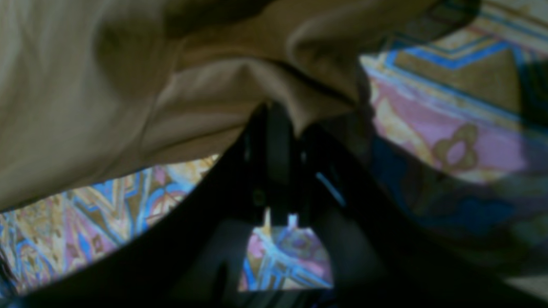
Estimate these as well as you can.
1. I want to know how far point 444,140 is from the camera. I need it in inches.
3.6in
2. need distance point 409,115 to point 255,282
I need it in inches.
4.4in
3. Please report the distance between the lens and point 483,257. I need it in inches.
3.7in
